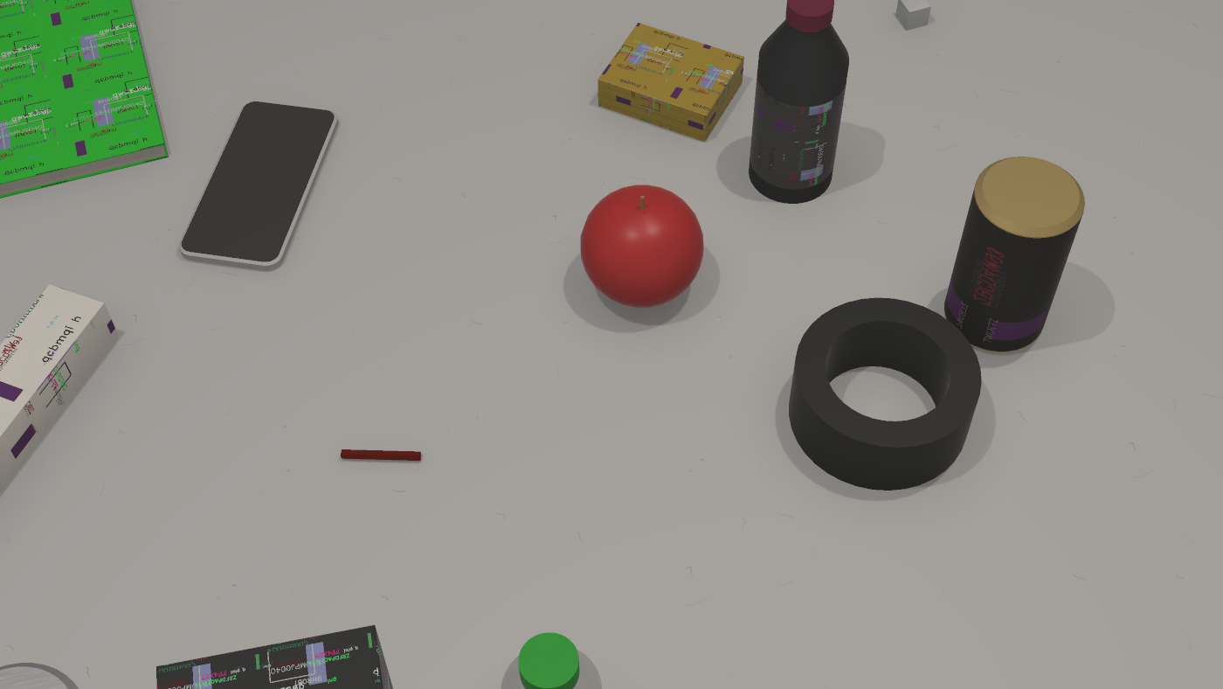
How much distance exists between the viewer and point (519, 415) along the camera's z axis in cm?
98.7

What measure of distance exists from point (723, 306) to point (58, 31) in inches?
22.24

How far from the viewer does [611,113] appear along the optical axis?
1151 millimetres

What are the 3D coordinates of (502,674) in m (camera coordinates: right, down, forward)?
(-0.062, 0.188, 0.880)

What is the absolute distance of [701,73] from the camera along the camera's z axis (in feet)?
3.724

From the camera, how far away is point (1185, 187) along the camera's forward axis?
1.101m

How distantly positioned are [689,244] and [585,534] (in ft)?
0.658

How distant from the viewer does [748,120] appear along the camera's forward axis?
1145 mm

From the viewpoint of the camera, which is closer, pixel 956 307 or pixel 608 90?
pixel 956 307

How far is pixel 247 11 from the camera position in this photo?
122.3cm

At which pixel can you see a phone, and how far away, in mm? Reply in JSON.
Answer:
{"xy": [259, 186], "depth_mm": 1098}

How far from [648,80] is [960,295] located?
0.289 metres

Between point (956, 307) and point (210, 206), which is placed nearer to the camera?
point (956, 307)

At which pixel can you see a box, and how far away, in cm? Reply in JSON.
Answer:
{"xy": [671, 81], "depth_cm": 113.0}

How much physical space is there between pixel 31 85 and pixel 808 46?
582mm

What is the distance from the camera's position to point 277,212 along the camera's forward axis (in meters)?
1.084

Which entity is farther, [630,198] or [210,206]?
[210,206]

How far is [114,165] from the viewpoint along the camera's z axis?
3.673ft

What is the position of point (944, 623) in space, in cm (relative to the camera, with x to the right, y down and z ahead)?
(19.3, 16.2, 89.7)
